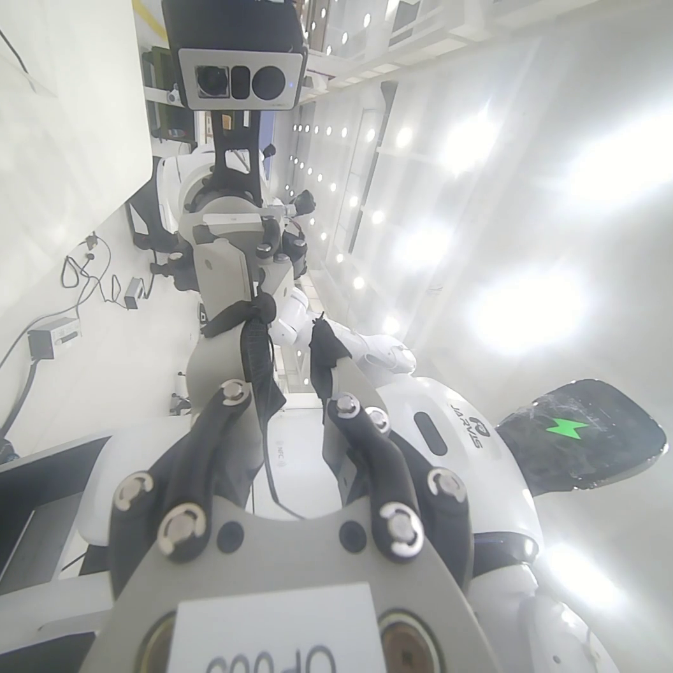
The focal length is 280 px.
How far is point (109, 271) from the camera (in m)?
1.920
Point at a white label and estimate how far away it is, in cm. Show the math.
Location: (324, 629)
Endpoints: (174, 628), (377, 628)
Size in pixels = 377 - 174 = 203 px
Physical size ~ 3.4 cm
Depth = focal length * physical size / size in pixels = 280 * 3.4 / 203 = 4.7 cm
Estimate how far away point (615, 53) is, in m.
2.748
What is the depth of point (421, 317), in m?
4.832
